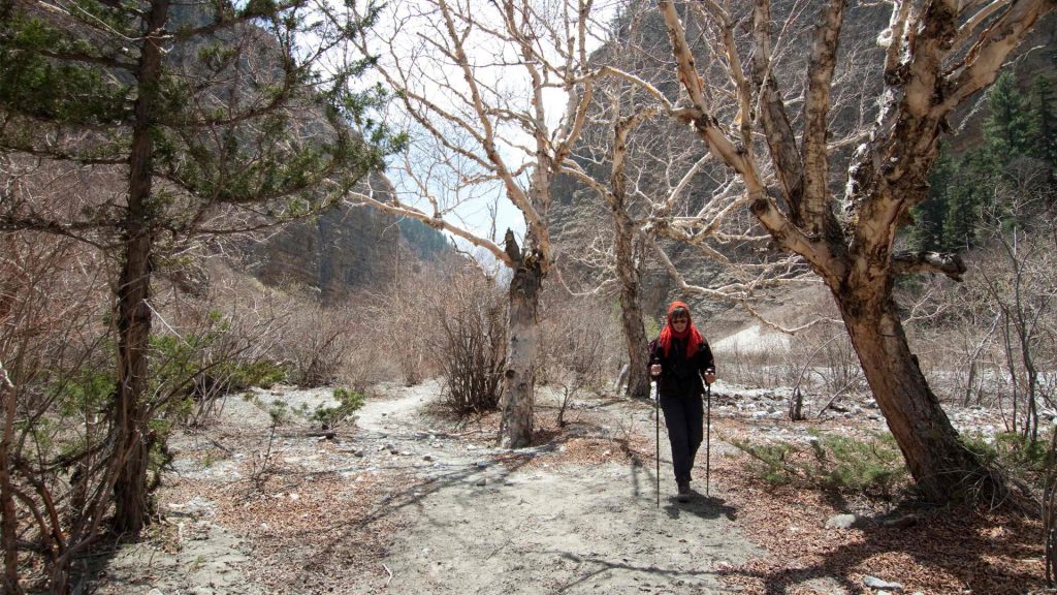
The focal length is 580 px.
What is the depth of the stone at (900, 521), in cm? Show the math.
Edges: (883, 526), (919, 517)
Actual size ≈ 23.2 cm
Size in the image = √((919 - 883)² + (526 - 517)²) = 37 px
Distance from the camera = focal length · actual size / size in the image = 580 · 23.2 / 37 = 363.7 cm
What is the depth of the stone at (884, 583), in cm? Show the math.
Edges: (862, 579), (902, 590)
Actual size ≈ 20.8 cm
Size in the image = √((902 - 862)² + (590 - 579)²) = 41 px
Distance from the camera = focal length · actual size / size in the image = 580 · 20.8 / 41 = 294.2 cm
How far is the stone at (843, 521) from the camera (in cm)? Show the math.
Edges: (825, 522), (866, 521)
Actual size ≈ 26.1 cm
Size in the image = √((866 - 825)² + (522 - 521)²) = 41 px
Distance from the camera = focal length · actual size / size in the image = 580 · 26.1 / 41 = 369.2 cm
